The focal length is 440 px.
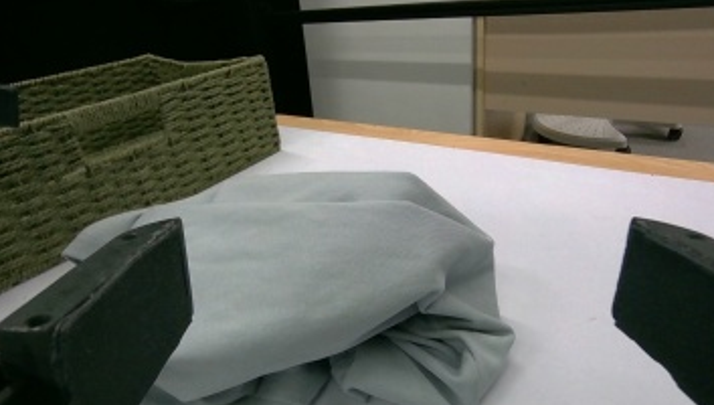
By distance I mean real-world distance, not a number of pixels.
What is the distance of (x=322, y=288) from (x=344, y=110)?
1732 millimetres

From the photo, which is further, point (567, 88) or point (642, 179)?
point (567, 88)

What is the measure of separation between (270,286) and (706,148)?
2065 mm

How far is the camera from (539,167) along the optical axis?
44.5cm

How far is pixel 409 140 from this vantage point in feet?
1.97

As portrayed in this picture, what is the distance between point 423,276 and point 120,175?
336 mm

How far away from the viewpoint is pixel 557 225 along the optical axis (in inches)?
13.73

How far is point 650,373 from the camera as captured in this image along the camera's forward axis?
22.1 centimetres

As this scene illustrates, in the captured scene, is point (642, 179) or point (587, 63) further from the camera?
point (587, 63)

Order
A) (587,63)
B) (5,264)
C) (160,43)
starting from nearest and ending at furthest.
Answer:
1. (5,264)
2. (587,63)
3. (160,43)

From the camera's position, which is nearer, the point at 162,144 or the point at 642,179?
the point at 642,179

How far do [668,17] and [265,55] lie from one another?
4.103 feet

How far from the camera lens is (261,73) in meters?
0.53

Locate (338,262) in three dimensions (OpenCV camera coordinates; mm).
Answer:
(-8, 27, 196)

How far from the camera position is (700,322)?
0.07 m

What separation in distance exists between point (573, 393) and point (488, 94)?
1.47 m

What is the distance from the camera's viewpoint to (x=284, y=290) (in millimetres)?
189

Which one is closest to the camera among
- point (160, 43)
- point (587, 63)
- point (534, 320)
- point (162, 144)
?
point (534, 320)

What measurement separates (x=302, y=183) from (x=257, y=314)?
0.09 metres

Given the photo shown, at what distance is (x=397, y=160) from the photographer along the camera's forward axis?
0.50 m

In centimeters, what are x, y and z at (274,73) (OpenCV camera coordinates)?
(-30.9, -48.0, 164.6)

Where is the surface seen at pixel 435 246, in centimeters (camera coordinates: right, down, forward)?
(3.7, 2.0, 20.5)

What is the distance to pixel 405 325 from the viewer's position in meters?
0.23
